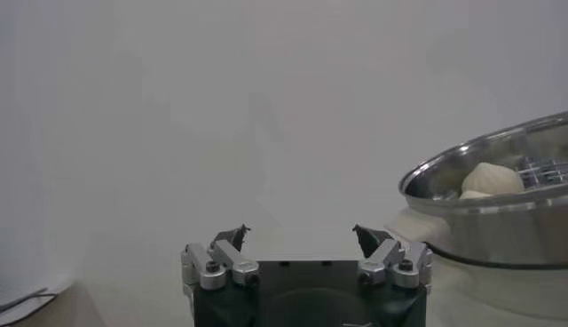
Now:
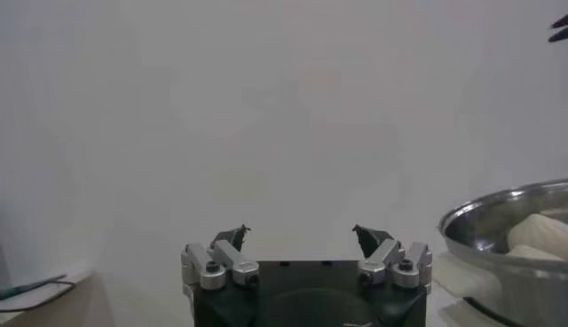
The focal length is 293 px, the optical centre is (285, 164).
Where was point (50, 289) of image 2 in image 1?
[31, 303]
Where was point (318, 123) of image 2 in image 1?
[281, 105]
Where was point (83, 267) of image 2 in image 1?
[65, 277]
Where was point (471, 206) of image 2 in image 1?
[427, 165]
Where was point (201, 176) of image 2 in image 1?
[173, 170]
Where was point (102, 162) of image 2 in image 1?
[68, 169]
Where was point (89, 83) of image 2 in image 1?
[41, 90]
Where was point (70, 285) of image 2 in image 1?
[52, 296]
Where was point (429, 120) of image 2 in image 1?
[387, 90]
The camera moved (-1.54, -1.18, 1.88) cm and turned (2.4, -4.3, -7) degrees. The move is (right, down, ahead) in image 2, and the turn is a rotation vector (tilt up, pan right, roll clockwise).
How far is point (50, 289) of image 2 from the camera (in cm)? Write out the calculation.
In image 1: (31, 303)
Lens distortion: small
With the camera's turn undone = (31, 303) rotated by (-2.4, 4.3, 7) degrees = (48, 280)
Disparity in y = 280 - 289 = -9 px, too small to triangulate
Estimated depth ≈ 55.6 cm
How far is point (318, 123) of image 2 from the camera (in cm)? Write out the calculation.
In image 1: (281, 105)
Lens distortion: small
With the camera's turn undone = (281, 105) rotated by (-2.4, 4.3, 7) degrees = (309, 119)
Disparity in x = 309 - 318 = -9 px, too small to triangulate
Estimated depth ≈ 63.4 cm
